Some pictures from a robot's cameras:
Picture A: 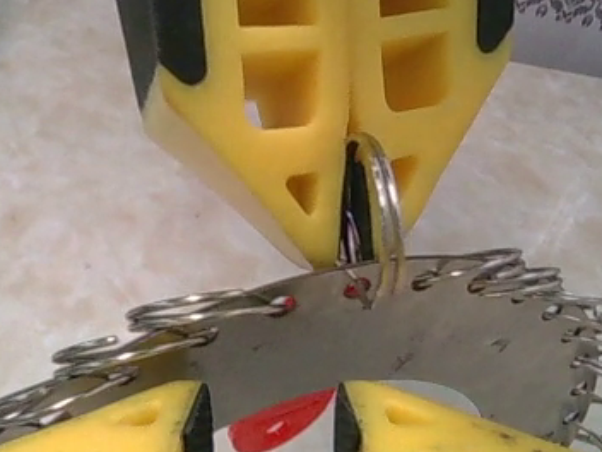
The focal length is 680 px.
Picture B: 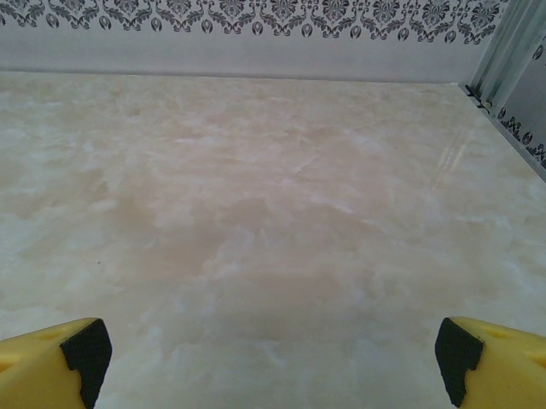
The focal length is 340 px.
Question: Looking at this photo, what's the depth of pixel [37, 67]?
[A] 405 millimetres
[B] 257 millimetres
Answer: [A] 405 millimetres

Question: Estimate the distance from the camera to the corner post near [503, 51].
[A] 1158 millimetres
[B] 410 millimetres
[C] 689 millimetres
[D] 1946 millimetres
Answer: [B] 410 millimetres

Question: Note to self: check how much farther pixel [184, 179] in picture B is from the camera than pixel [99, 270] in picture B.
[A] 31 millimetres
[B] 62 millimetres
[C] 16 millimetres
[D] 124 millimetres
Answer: [B] 62 millimetres

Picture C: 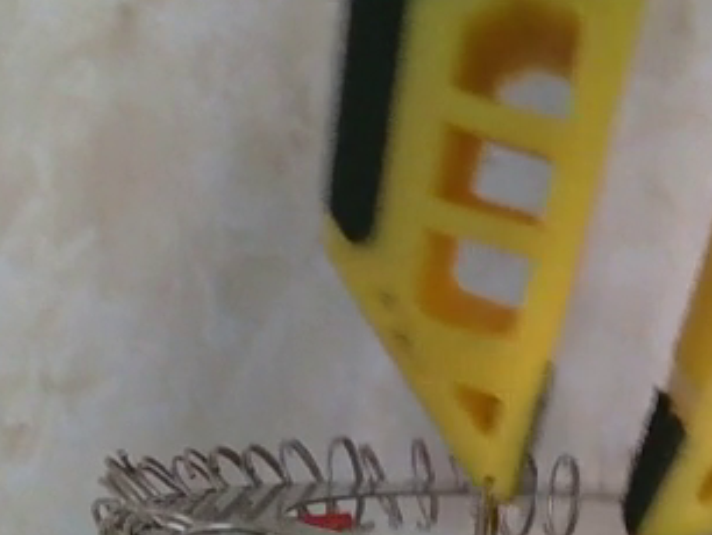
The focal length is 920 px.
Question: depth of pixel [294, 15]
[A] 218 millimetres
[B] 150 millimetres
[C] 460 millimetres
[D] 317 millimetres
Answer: [D] 317 millimetres

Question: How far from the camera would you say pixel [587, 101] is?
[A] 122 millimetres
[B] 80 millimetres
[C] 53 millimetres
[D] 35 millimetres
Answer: [B] 80 millimetres

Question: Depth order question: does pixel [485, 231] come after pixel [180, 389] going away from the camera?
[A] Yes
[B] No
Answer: [B] No

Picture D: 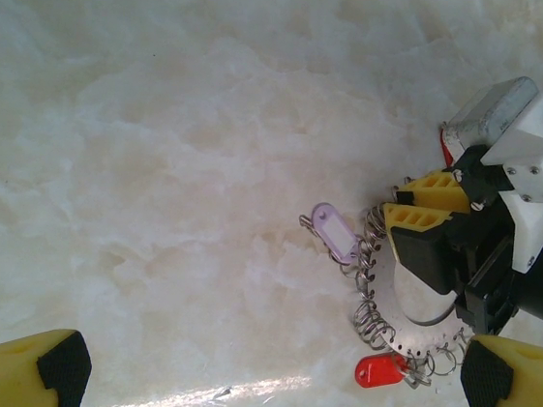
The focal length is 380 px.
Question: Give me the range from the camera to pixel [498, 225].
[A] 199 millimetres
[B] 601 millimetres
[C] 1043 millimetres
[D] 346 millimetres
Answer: [A] 199 millimetres

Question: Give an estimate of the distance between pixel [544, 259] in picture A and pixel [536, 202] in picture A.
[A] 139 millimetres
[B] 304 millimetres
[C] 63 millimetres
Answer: [C] 63 millimetres

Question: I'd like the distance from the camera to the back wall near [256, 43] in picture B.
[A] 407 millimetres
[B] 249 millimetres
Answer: [A] 407 millimetres

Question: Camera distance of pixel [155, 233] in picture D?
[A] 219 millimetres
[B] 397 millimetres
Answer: [A] 219 millimetres

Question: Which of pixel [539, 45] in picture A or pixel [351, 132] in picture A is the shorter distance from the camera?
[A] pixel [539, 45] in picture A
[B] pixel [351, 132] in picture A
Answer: [B] pixel [351, 132] in picture A

